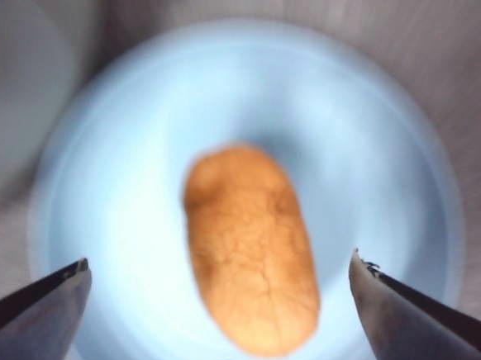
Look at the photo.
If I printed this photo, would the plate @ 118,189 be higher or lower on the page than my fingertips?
higher
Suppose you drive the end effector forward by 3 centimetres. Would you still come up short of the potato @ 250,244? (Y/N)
N
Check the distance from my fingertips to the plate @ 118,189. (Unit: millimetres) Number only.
101
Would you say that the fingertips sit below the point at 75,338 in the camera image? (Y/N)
N
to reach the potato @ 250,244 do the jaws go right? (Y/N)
Y
